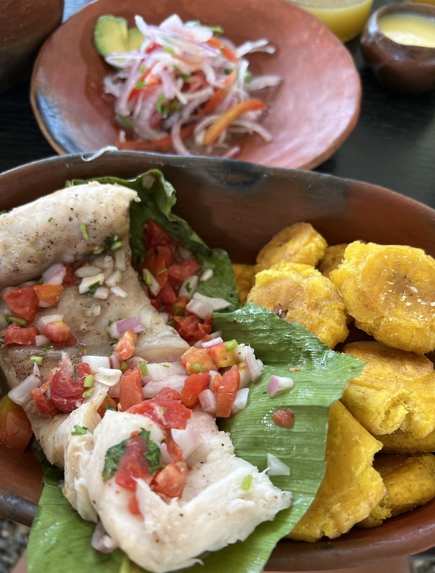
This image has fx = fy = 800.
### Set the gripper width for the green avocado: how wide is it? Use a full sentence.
Width-wise, the green avocado comes in at 3.1 cm.

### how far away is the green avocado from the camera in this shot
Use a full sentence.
The camera is separated from the green avocado by 68.9 cm.

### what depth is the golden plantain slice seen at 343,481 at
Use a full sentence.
The depth at the golden plantain slice seen at 343,481 is 39.1 cm.

